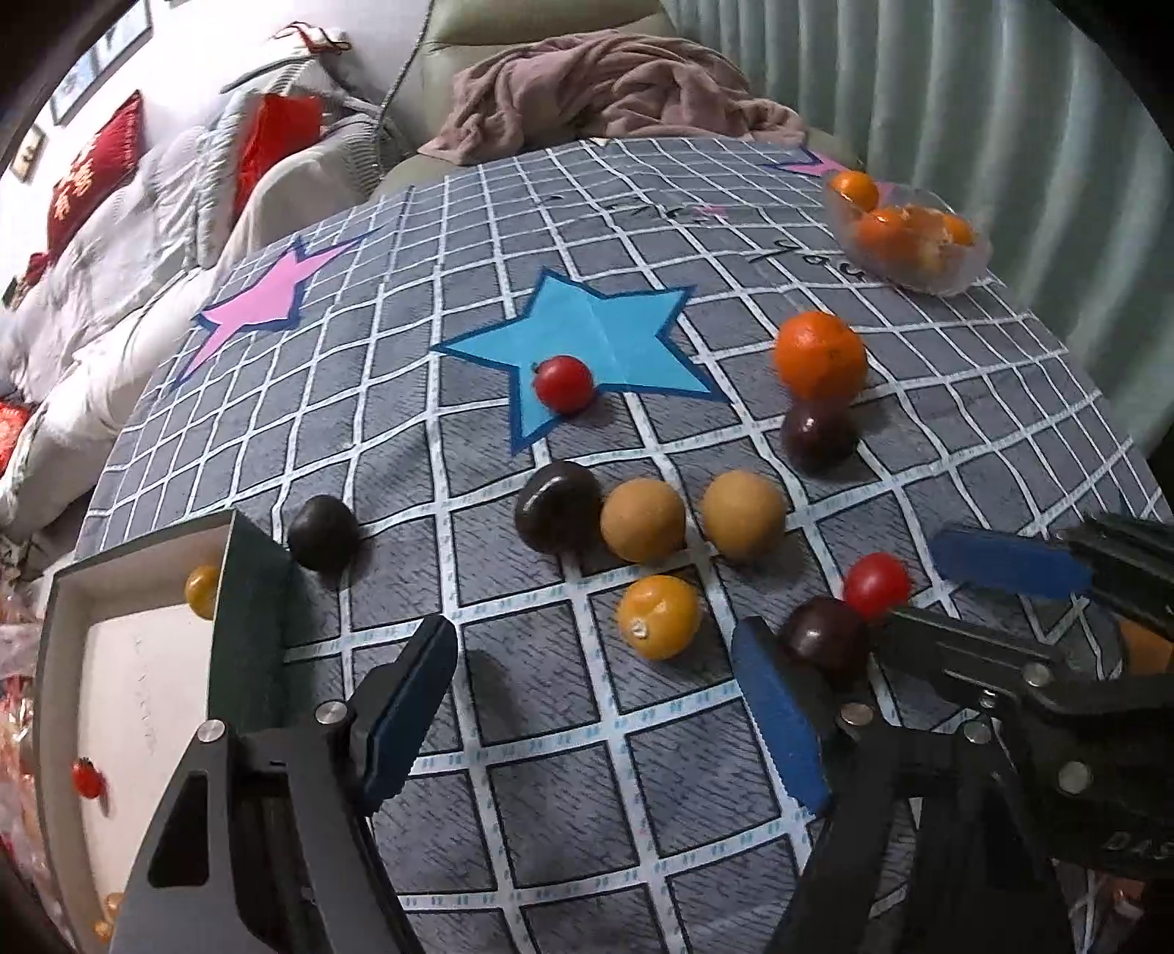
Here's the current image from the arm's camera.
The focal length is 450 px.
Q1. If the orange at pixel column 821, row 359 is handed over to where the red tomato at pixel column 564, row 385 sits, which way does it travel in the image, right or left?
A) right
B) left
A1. B) left

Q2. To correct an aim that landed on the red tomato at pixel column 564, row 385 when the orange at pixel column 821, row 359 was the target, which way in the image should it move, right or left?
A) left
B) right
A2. B) right

